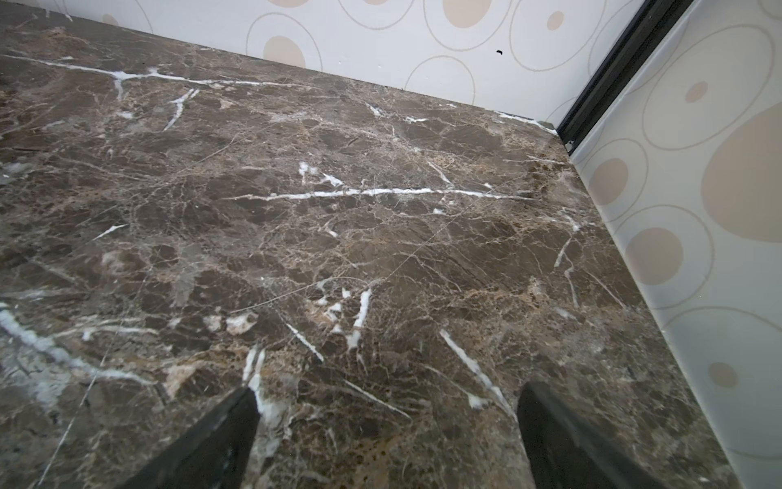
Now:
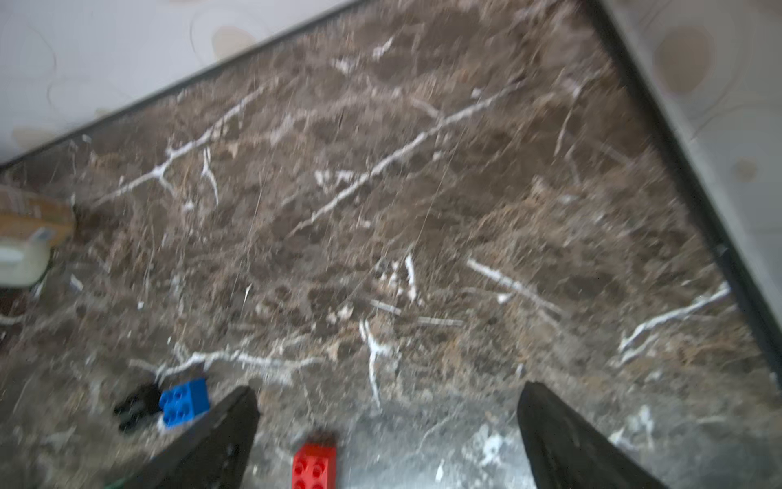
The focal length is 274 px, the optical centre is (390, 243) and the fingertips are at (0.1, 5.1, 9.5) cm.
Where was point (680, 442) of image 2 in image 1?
out of view
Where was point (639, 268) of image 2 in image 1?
[646, 434]
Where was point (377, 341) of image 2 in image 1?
[263, 390]
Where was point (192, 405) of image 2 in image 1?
out of view
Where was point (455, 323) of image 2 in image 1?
[398, 413]
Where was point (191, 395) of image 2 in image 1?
out of view
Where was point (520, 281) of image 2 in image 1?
[501, 389]
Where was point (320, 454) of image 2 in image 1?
out of view
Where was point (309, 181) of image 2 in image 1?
[289, 166]
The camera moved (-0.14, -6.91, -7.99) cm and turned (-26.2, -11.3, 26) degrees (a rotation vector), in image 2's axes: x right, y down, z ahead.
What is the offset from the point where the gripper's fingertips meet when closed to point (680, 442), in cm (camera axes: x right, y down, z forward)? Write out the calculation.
In image 1: out of view, so can't triangulate
Estimated depth ~ 20.2 cm
Right of the camera ~ 21.5 cm
Down from the camera ~ 13.8 cm
From the fingertips = (right, down, depth) - fingertips = (21.5, 13.8, 20.2) - (0.1, 5.1, 9.5) = (21.4, 8.7, 10.7) cm
Between the fingers? no
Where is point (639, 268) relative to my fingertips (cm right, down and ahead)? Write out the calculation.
In image 1: (646, 434)
Lens distortion: small
Corrected for the turn = (646, 434) rotated by (26.2, 11.3, -26) degrees = (772, 162)
Shift in x = 772 - 639 = 133 px
Pixels from centre = 772 - 390 = 382 px
Depth = (focal length * move right - pixels from centre * move ahead) / shift = (274 * (-0.14) - 382 * (-7.99)) / 133 = (-38.36 - (-3052.18)) / 133 = 3013.82 / 133 = 22.7 cm
Right of the camera = (x - centre x) * depth / focal length = (639 - 390) * 22.7 / 274 = 20.6 cm
Down from the camera = (y - centre y) * depth / focal length = (268 - 243) * 22.7 / 274 = 2.1 cm
From the fingertips = (right, down, depth) - fingertips = (20.6, 2.1, 22.7) - (0.1, 5.1, 9.5) = (20.5, -3.0, 13.2) cm
Between the fingers? no
